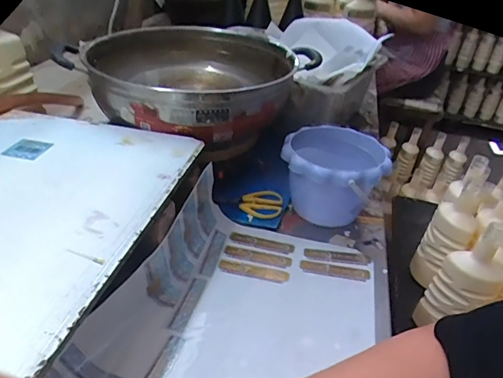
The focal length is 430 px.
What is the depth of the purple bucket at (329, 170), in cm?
67.2
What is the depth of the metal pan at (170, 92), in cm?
70.6
